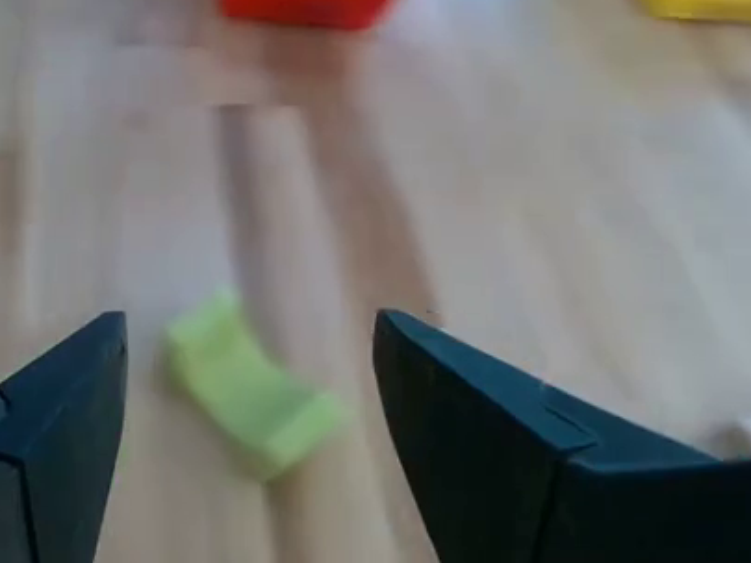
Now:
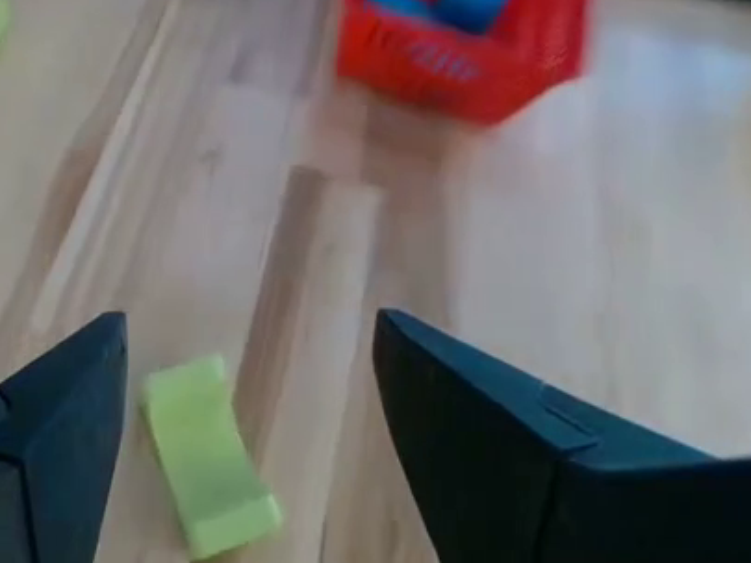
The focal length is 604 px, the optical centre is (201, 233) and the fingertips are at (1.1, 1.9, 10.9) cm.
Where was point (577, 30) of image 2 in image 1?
out of view
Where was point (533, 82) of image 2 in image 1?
out of view
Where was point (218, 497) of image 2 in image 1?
[272, 412]
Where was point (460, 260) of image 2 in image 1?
[386, 150]
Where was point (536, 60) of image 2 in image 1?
out of view
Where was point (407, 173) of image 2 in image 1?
[313, 88]
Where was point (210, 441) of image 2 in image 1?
[242, 367]
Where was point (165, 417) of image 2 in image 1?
[197, 356]
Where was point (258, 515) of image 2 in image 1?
[318, 415]
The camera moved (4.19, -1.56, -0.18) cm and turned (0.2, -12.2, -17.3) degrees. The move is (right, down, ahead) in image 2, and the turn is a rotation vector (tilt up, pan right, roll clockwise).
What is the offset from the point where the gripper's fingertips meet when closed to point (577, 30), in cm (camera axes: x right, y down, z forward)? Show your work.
In image 1: out of view, so can't triangulate
Depth by eye ≈ 27.5 cm
Right of the camera ≈ 17.4 cm
Down from the camera ≈ -9.4 cm
Offset = (right, down, depth) − fingertips = (17.4, -9.4, 27.5) − (1.1, 1.9, 10.9) = (16.3, -11.3, 16.6) cm
Would the fingertips close on that exact spot? no
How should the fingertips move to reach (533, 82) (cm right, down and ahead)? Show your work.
In image 1: out of view, so can't triangulate
Depth by eye ≈ 27.7 cm
Right of the camera ≈ 15.4 cm
Down from the camera ≈ -7.0 cm
Offset = (right, down, depth) − fingertips = (15.4, -7.0, 27.7) − (1.1, 1.9, 10.9) = (14.3, -8.9, 16.8) cm
Would the fingertips close on that exact spot? no
